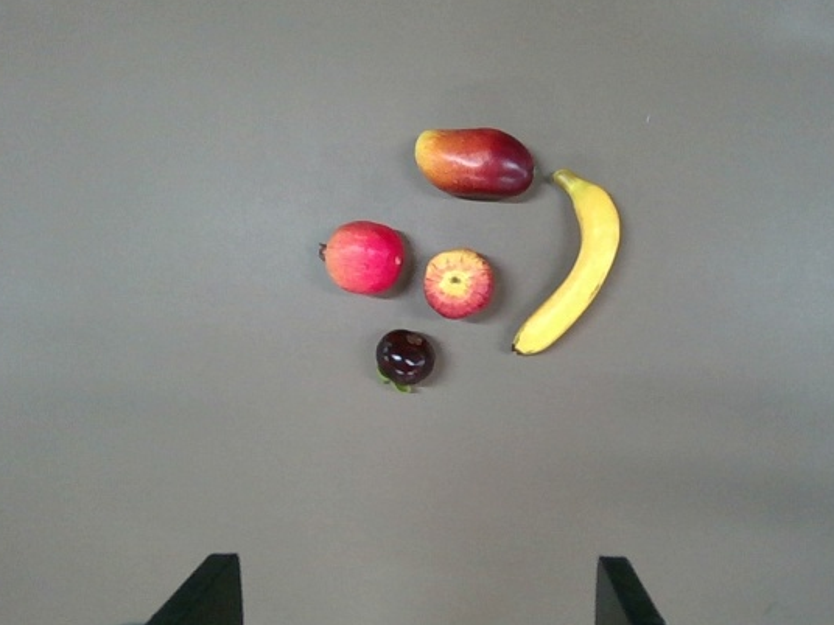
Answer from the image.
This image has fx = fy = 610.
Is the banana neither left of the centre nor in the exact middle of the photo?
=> yes
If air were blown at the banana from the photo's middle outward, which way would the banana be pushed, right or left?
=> right
